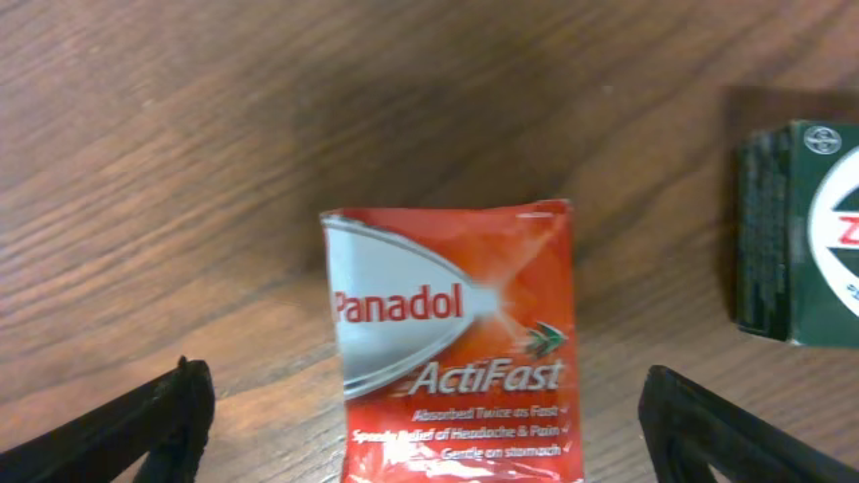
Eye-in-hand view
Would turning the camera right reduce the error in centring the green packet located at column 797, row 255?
yes
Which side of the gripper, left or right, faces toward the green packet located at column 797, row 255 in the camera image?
right
